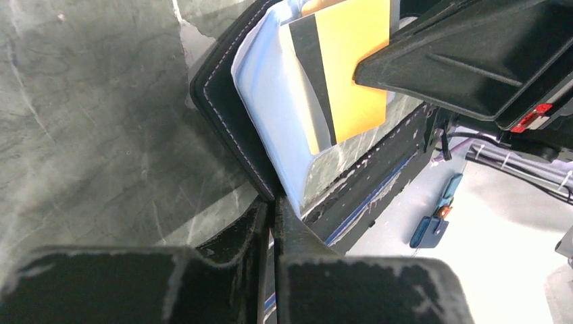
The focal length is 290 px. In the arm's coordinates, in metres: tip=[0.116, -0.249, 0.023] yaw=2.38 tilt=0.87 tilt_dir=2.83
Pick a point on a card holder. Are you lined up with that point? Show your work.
Card holder: pixel (215, 98)
Going straight down, the gripper lands at: (247, 181)
Error right in the image: about -0.029 m
Error up in the image: about 0.059 m
Image right, in the arm's axes = (cos(yaw), sin(yaw)) = (cos(2.38), sin(2.38)) = (-0.724, 0.690)
Image up, in the arm's axes = (-sin(yaw), cos(yaw)) = (-0.690, -0.724)
Move = error right * image right + error up * image up = -0.029 * (-0.724, 0.690) + 0.059 * (-0.690, -0.724) = (-0.020, -0.063) m
Goal = tip + move = (0.116, -0.249) + (-0.020, -0.063) = (0.096, -0.312) m
Distance to move = sqrt((-0.020)^2 + (-0.063)^2) = 0.066 m
Lined up (within 0.02 m)? 0.066 >= 0.02, so no
